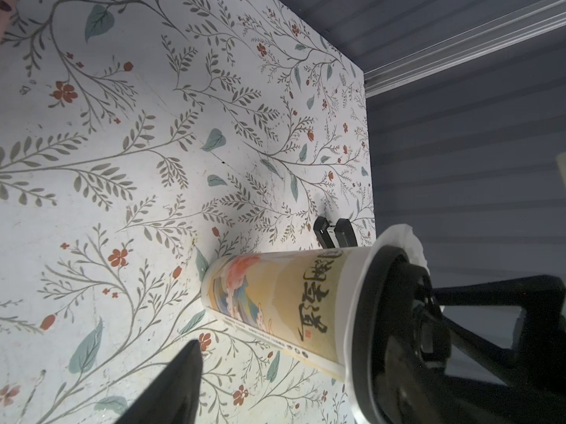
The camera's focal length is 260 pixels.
How far left or right of the fingertips is the cream cup at (274, 305)?
-> 1.1 cm to the left
how far till the fingertips are even with the cream cup at (274, 305)
[A] 6.3 cm
[B] 4.2 cm
[C] 9.3 cm
-> [A] 6.3 cm
